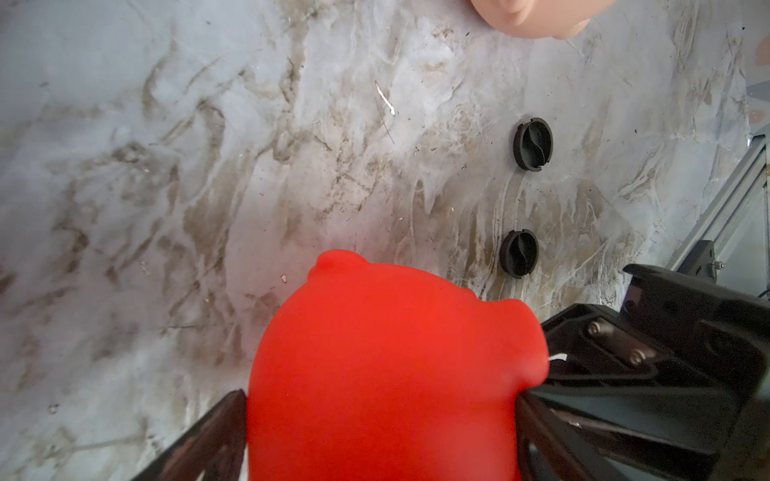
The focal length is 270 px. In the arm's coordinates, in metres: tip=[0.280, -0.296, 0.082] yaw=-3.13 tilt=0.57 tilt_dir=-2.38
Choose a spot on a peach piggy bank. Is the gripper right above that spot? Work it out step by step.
Peach piggy bank: pixel (394, 366)
Spot straight below the gripper: (380, 403)
Error right in the picture ≈ -0.004 m
Error up in the picture ≈ 0.021 m
Picture right, in the arm's axes = (cos(yaw), sin(yaw)) = (cos(-3.13), sin(-3.13)) = (-1.000, -0.012)
Picture up, in the arm's axes = (-sin(yaw), cos(yaw)) = (0.012, -1.000)
Move = error right · picture right + error up · picture up = -0.004 · (-1.000, -0.012) + 0.021 · (0.012, -1.000) = (0.004, -0.021) m
Target = tip + move = (0.280, -0.296) + (0.004, -0.021) = (0.284, -0.317) m
Distance to move = √(0.004² + (-0.021)²) = 0.021 m
Lined up (within 0.02 m)? 0.021 ≥ 0.02, so no
